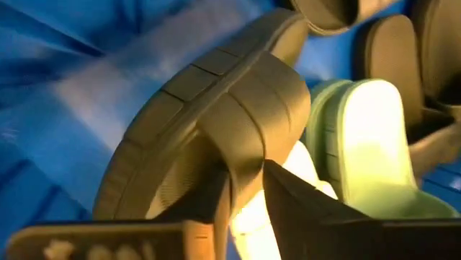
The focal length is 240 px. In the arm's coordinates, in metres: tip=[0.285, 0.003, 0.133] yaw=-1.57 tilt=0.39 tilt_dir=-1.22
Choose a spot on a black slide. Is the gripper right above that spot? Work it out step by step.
Black slide: pixel (215, 137)
Spot straight below the gripper: (252, 168)
Gap right in the picture ≈ -0.020 m
Gap up in the picture ≈ 0.019 m
Picture right, in the arm's axes = (cos(yaw), sin(yaw)) = (cos(-1.57), sin(-1.57)) = (0.001, -1.000)
Picture up, in the arm's axes = (-sin(yaw), cos(yaw)) = (1.000, 0.001)
Move = gap right × picture right + gap up × picture up = -0.020 × (0.001, -1.000) + 0.019 × (1.000, 0.001) = (0.019, 0.020) m
Target = tip + move = (0.285, 0.003) + (0.019, 0.020) = (0.304, 0.023) m
Distance to move = √(0.019² + 0.020²) = 0.028 m
Lined up (within 0.02 m)? 0.028 ≥ 0.02, so no
